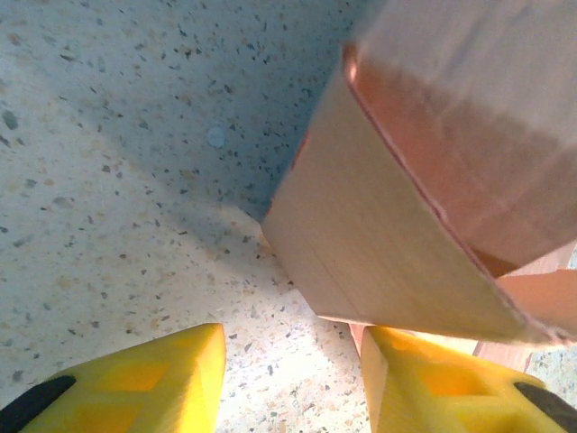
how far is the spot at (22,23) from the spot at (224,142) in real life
Around 2.8 inches
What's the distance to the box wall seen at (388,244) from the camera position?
Around 2.5 inches
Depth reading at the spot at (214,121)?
Around 5.3 inches
